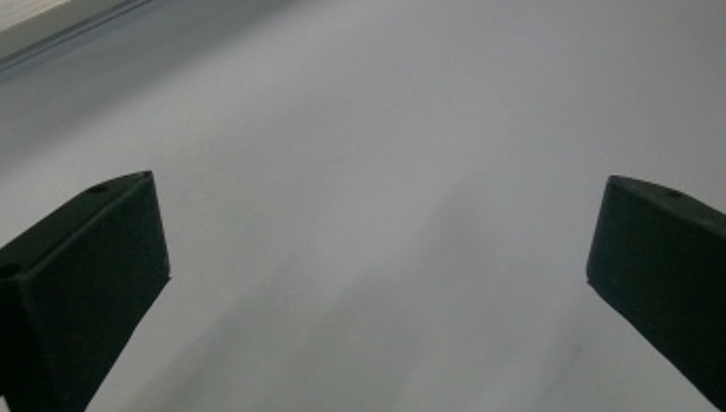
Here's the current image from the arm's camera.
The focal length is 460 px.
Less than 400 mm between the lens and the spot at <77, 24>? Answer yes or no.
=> yes
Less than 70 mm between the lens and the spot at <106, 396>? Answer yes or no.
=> no
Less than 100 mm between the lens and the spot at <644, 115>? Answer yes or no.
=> no
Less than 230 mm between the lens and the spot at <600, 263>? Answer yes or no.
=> yes
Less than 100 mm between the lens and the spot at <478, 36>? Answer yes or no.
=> no
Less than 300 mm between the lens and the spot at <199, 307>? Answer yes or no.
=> yes
